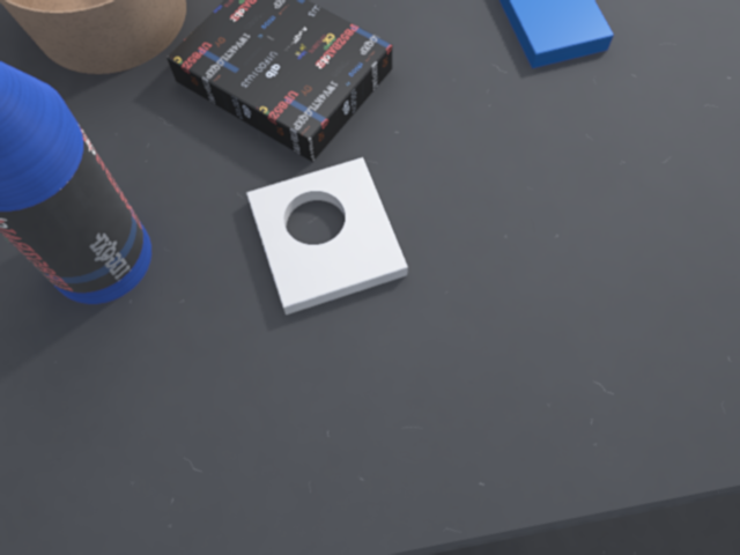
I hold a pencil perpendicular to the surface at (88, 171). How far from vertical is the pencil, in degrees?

Roughly 90°.

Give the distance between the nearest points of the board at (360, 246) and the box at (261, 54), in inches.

Roughly 0.5 inches.

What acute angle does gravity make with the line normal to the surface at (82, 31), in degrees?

Roughly 83°.

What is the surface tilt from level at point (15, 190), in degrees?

Roughly 89°.

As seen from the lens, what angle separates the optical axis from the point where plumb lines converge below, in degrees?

Roughly 24°.

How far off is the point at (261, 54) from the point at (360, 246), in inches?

Roughly 5.2 inches.

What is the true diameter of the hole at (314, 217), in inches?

Roughly 1.3 inches.

